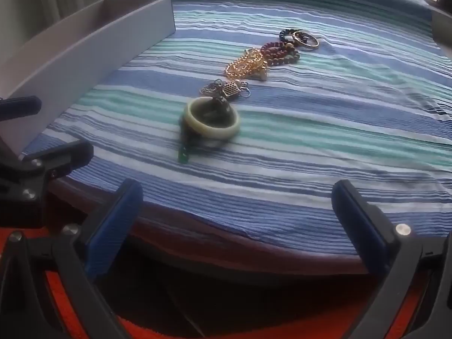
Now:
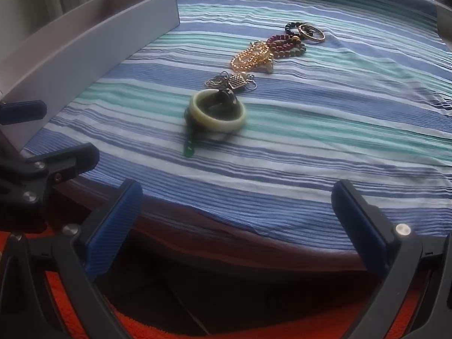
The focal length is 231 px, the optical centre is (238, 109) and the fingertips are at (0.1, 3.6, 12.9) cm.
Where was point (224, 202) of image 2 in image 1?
[218, 207]
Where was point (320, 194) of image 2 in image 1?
[312, 200]
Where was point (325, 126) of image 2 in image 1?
[318, 132]
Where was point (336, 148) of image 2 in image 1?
[329, 154]
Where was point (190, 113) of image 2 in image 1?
[185, 120]
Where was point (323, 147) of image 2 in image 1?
[316, 153]
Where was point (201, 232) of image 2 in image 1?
[195, 236]
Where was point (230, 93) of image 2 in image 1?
[224, 101]
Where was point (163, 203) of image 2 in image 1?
[158, 207]
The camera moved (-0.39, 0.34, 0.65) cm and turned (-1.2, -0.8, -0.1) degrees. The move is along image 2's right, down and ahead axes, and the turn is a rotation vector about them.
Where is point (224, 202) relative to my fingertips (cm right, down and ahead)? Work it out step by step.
Match in image 1: (218, 207)
Lens distortion: small
Corrected for the turn = (218, 207) rotated by (1.2, 0.8, 0.1) degrees = (221, 201)
Parallax in x = 221 − 224 = -3 px, too small to triangulate
Estimated depth ≈ 22.7 cm
Right of the camera ≈ -1.5 cm
Down from the camera ≈ 9.7 cm
Offset = (right, down, depth) − fingertips = (-1.5, 9.7, 22.7) − (0.1, 3.6, 12.9) = (-1.6, 6.1, 9.8) cm
Would closing now pinch that exact spot? no
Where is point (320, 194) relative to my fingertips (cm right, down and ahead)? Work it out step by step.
Match in image 1: (312, 200)
Lens distortion: too large to triangulate
Estimated depth ≈ 22.8 cm
Right of the camera ≈ 9.0 cm
Down from the camera ≈ 9.3 cm
Offset = (right, down, depth) − fingertips = (9.0, 9.3, 22.8) − (0.1, 3.6, 12.9) = (8.9, 5.7, 9.9) cm
Would closing now pinch that exact spot? no
